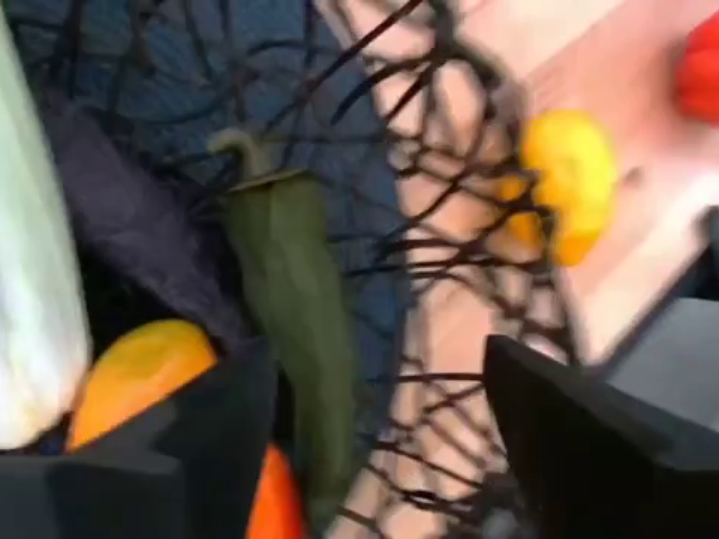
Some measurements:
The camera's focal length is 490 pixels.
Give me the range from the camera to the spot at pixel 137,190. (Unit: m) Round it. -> around 0.15 m
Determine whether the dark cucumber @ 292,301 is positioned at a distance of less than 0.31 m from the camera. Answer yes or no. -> yes
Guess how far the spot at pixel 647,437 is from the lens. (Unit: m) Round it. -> around 0.06 m
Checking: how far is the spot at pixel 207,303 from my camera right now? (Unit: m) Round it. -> around 0.16 m
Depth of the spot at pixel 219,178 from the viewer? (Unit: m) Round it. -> around 0.19 m
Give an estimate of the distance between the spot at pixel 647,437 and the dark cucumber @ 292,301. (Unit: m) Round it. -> around 0.12 m
